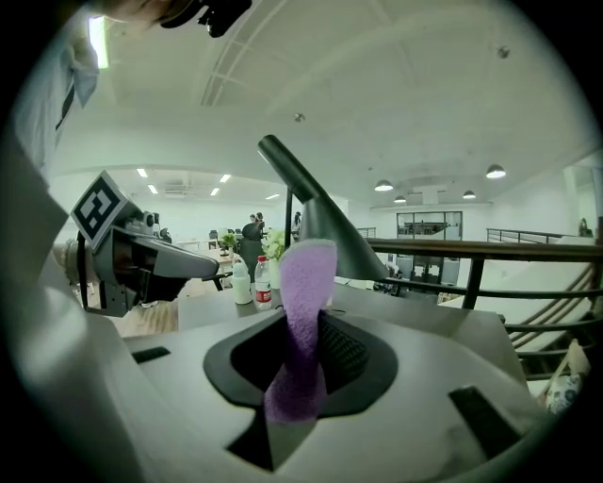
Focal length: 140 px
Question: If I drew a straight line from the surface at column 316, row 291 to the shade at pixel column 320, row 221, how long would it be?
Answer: About 0.12 meters

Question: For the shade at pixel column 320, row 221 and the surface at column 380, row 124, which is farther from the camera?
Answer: The surface at column 380, row 124

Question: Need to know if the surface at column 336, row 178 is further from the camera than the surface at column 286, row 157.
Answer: Yes

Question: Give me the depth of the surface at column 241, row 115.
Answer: About 2.03 meters

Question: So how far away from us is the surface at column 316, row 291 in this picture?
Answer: About 0.10 meters

